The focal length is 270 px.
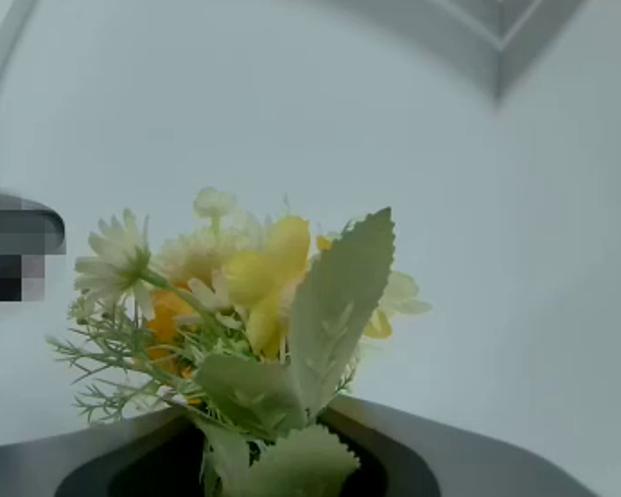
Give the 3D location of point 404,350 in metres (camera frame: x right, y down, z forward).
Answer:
(0.191, 0.198, 0.517)

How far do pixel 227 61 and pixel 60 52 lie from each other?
29.2 centimetres

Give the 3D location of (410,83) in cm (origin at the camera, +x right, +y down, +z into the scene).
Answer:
(19.3, -30.2, 46.4)

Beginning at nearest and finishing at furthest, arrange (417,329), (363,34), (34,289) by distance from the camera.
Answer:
(34,289), (363,34), (417,329)

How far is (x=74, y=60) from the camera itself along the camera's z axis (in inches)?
11.28

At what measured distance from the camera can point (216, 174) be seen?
1.269ft

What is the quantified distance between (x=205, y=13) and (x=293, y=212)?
366mm

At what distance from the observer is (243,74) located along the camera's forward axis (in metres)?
0.379

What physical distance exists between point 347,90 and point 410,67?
0.487 ft

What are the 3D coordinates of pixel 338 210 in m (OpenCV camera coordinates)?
(0.046, -0.062, 0.451)

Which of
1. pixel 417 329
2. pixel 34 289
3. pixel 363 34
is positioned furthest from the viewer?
pixel 417 329

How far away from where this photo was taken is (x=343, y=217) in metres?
0.455

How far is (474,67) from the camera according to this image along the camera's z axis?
1.648ft

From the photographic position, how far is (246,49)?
375mm

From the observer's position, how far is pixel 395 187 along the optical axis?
0.477m

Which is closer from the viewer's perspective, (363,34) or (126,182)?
(126,182)

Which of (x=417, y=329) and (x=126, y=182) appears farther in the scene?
(x=417, y=329)

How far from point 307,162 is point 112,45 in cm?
37.8

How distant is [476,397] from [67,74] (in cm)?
98.6

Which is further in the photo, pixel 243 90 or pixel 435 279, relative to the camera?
pixel 435 279

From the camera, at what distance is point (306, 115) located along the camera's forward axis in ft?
1.369

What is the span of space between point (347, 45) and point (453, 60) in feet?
0.784

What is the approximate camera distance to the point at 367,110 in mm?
446
